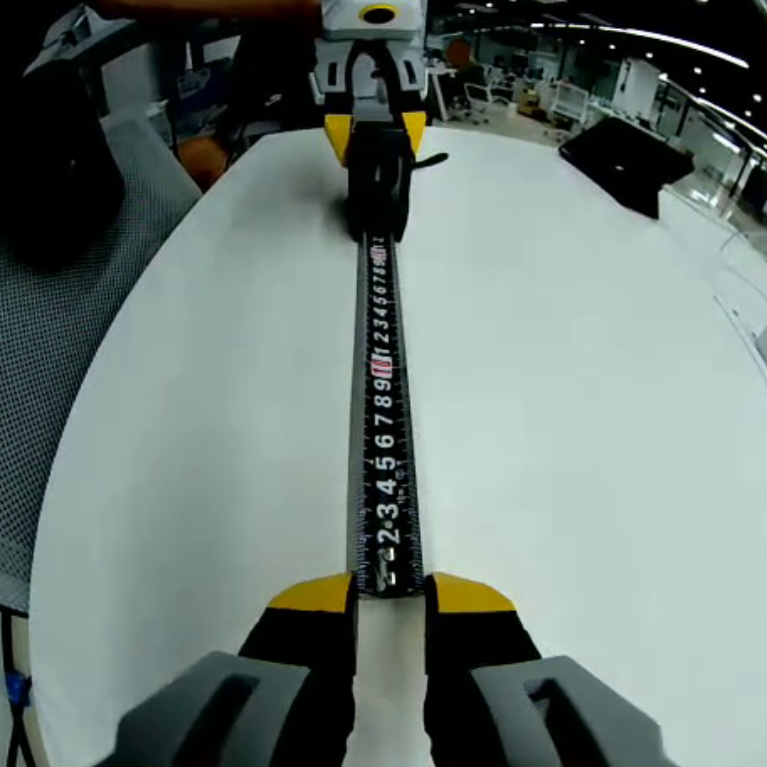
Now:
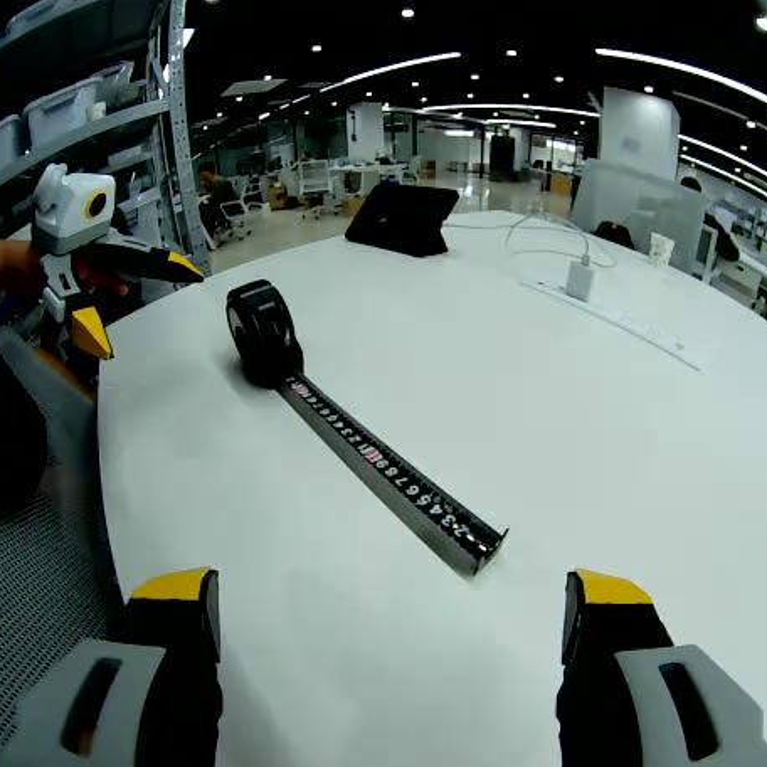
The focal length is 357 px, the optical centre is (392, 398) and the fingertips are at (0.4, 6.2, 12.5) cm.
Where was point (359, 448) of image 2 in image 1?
[374, 349]
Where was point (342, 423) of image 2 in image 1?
[386, 312]
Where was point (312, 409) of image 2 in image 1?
[369, 280]
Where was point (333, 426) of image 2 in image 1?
[373, 310]
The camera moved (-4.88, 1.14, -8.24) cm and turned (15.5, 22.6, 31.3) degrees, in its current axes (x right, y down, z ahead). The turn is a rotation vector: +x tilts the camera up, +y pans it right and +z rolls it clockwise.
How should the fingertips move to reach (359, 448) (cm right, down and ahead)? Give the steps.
Match in image 1: (374, 349)
Lens distortion: small
Corrected for the turn = (374, 349) rotated by (-15.5, -22.6, -31.3) degrees = (229, 503)
Parallax in x = 229 - 359 = -130 px
Pixels from centre = 229 - 392 = -163 px
Depth = (focal length * move right - pixels from centre * move ahead) / parallax = (357 * (-4.88) - (-163) * (-8.24)) / (-130) = (-1742.16 - 1343.12) / (-130) = -3085.28 / (-130) = 23.7 cm
Right of the camera = (x - centre x) * depth / focal length = (359 - 392) * 23.7 / 357 = -2.2 cm
Down from the camera = (y - centre y) * depth / focal length = (448 - 398) * 23.7 / 357 = 3.3 cm
From the fingertips = (right, down, depth) - fingertips = (-2.2, 3.3, 23.7) - (0.4, 6.2, 12.5) = (-2.6, -2.9, 11.2) cm
Would closing now pinch that exact spot? no
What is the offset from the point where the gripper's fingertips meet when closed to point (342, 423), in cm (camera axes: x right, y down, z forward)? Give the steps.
Match in image 1: (386, 312)
Lens distortion: small
Corrected for the turn = (386, 312) rotated by (-15.5, -22.6, -31.3) degrees = (223, 460)
Parallax in x = 223 - 342 = -119 px
Pixels from centre = 223 - 392 = -169 px
Depth = (focal length * move right - pixels from centre * move ahead) / parallax = (357 * (-4.88) - (-169) * (-8.24)) / (-119) = (-1742.16 - 1392.56) / (-119) = -3134.72 / (-119) = 26.3 cm
Right of the camera = (x - centre x) * depth / focal length = (342 - 392) * 26.3 / 357 = -3.7 cm
Down from the camera = (y - centre y) * depth / focal length = (423 - 398) * 26.3 / 357 = 1.8 cm
From the fingertips = (right, down, depth) - fingertips = (-3.7, 1.8, 26.3) - (0.4, 6.2, 12.5) = (-4.1, -4.4, 13.8) cm
Would closing now pinch that exact spot? no
